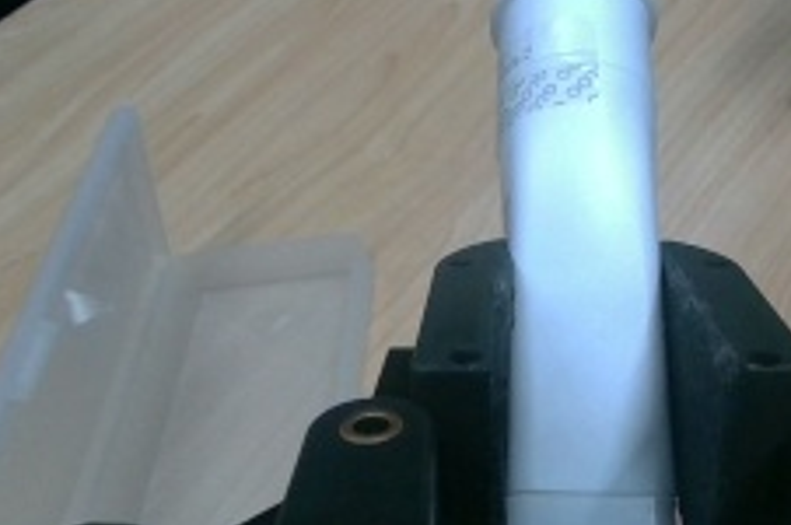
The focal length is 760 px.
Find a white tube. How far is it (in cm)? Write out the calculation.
Pixel: (575, 264)
Endpoints: (517, 283), (660, 280)
Size in pixels = sqrt((660 - 517)**2 + (283 - 280)**2) = 143 px
Real size ~ 1.9 cm
Depth = focal length * real size / size in pixels = 760 * 1.9 / 143 = 10.1 cm
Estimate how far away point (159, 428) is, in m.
0.250
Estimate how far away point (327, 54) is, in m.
0.356
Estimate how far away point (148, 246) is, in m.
0.245
